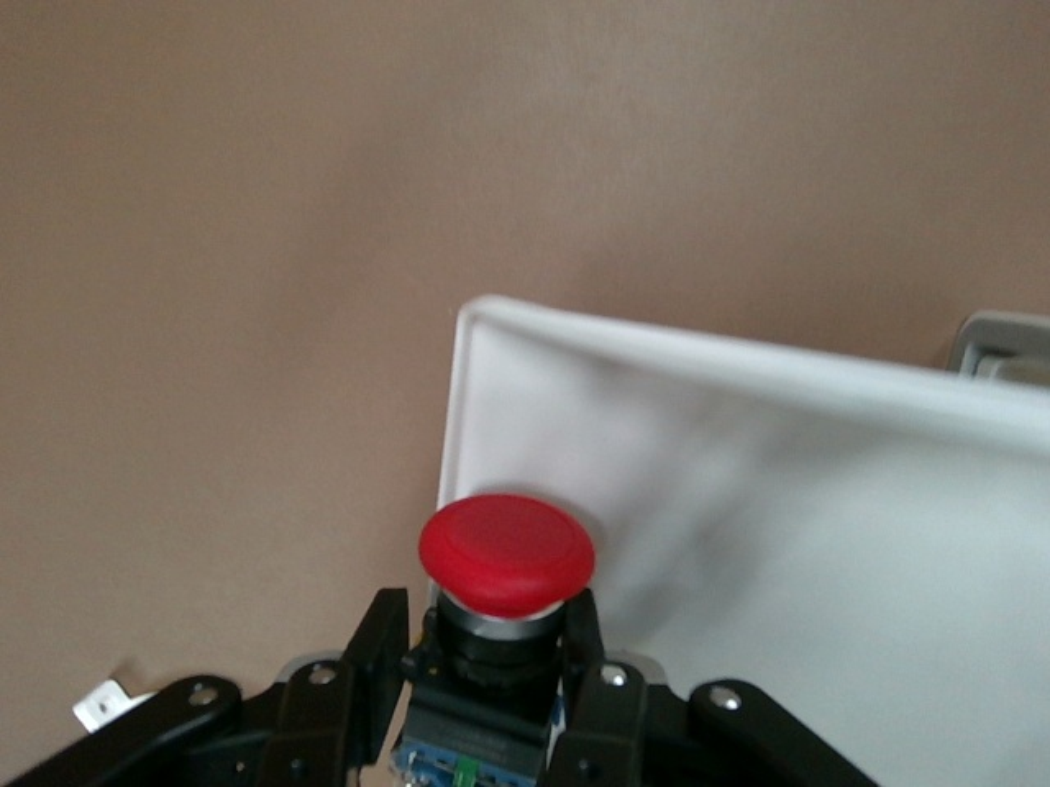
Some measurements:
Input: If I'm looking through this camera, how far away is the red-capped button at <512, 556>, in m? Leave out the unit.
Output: 0.138
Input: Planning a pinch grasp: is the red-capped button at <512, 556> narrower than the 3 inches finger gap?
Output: Yes
